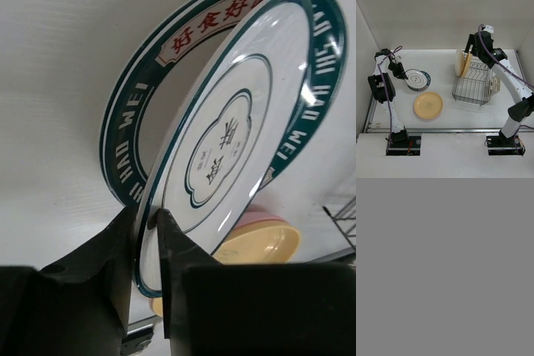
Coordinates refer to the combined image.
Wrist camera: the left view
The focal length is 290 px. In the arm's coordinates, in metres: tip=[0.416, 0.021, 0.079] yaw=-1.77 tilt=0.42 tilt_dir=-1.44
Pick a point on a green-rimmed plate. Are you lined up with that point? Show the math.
Green-rimmed plate: at (121, 141)
Spot straight below the gripper: (117, 161)
Error right in the picture ≈ 0.005 m
Error up in the picture ≈ 0.012 m
Picture right, in the arm's axes = (cos(yaw), sin(yaw)) = (cos(-1.77), sin(-1.77)) = (-0.198, -0.980)
Picture up, in the arm's axes = (-sin(yaw), cos(yaw)) = (0.980, -0.198)
Move = error right × picture right + error up × picture up = 0.005 × (-0.198, -0.980) + 0.012 × (0.980, -0.198) = (0.011, -0.007) m
New position = tip + move = (0.416, 0.021) + (0.011, -0.007) = (0.427, 0.014) m
Length of the move = √(0.011² + (-0.007)²) = 0.013 m
Lined up (within 0.02 m)? 0.013 < 0.02, so yes
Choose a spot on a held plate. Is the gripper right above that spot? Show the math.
Held plate: at (228, 141)
Spot straight below the gripper: (117, 161)
Error right in the picture ≈ 0.068 m
Error up in the picture ≈ 0.008 m
Picture right, in the arm's axes = (cos(yaw), sin(yaw)) = (cos(-1.77), sin(-1.77)) = (-0.198, -0.980)
Picture up, in the arm's axes = (-sin(yaw), cos(yaw)) = (0.980, -0.198)
Move = error right × picture right + error up × picture up = 0.068 × (-0.198, -0.980) + 0.008 × (0.980, -0.198) = (-0.006, -0.068) m
New position = tip + move = (0.416, 0.021) + (-0.006, -0.068) = (0.410, -0.047) m
Length of the move = √((-0.006)² + (-0.068)²) = 0.068 m
Lined up (within 0.02 m)? 0.068 ≥ 0.02, so no
